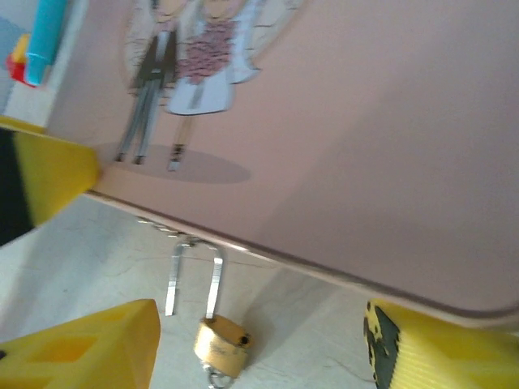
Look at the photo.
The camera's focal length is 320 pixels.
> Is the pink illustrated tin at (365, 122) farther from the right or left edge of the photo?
left
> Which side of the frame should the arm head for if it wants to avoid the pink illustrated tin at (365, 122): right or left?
left
